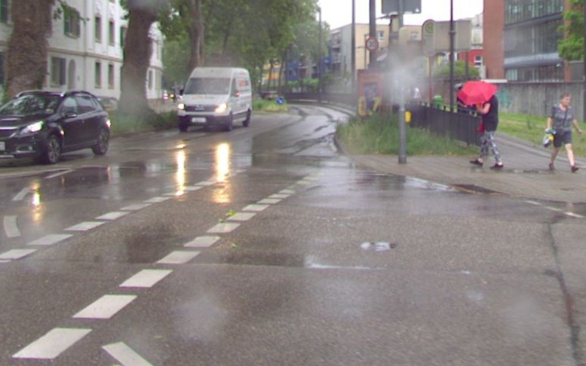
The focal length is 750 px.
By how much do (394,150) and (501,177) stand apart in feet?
15.8

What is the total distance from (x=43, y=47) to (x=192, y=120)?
27.2 ft

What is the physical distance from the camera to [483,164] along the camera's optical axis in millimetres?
15502

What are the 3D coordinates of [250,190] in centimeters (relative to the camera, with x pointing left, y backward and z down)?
(63, -1183, 10)

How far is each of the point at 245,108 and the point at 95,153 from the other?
14003mm

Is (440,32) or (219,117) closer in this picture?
(440,32)

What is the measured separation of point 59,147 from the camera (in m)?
16.4

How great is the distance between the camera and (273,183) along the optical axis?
12.8m

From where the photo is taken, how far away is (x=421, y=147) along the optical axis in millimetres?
18611

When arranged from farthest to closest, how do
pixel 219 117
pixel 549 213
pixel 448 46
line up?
pixel 219 117, pixel 448 46, pixel 549 213

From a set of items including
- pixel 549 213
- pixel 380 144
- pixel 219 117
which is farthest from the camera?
pixel 219 117

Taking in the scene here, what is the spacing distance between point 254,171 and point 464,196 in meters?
4.62

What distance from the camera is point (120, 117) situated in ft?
95.7

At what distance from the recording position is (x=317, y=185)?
12.7 m

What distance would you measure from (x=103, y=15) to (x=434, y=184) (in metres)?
42.5

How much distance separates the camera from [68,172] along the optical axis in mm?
15064

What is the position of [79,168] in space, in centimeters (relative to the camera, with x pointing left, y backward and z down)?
(440, -1615, -33)

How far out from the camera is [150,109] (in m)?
30.5

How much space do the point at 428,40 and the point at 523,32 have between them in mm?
44327

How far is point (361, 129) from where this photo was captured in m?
25.1

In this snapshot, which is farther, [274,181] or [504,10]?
[504,10]

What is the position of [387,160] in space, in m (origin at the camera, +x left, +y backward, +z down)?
(-2.24, -17.70, -0.53)
